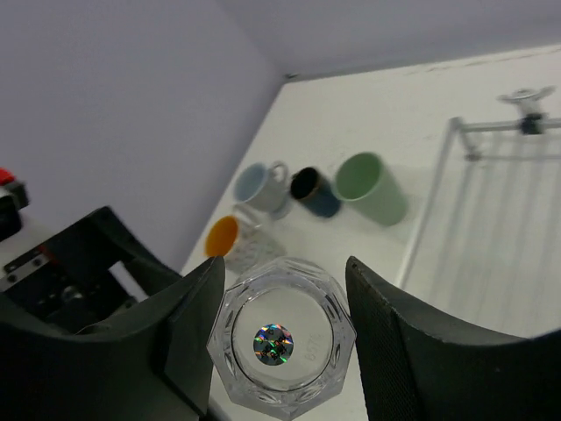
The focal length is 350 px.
(1) Can you measure the spot at pixel (346, 82) to the spot at pixel (353, 173)?
1. 34.0 centimetres
2. 54.1 centimetres
Solution: 1.
(2) Give the depth of the spot at pixel (369, 285) relative to the camera.
1. 10.6 centimetres
2. 5.0 centimetres
Solution: 1.
(3) i need the depth for the spot at pixel (346, 82)
1. 40.9 centimetres
2. 75.3 centimetres
Solution: 2.
(4) Between the spot at pixel (353, 173) and the spot at pixel (500, 235), which is further from where the shot was taken?
1. the spot at pixel (500, 235)
2. the spot at pixel (353, 173)
Solution: 2.
(5) Estimate how far from the lens the spot at pixel (167, 237) is.
1. 36.9 centimetres
2. 125.8 centimetres
3. 55.5 centimetres
4. 83.6 centimetres
Solution: 4.
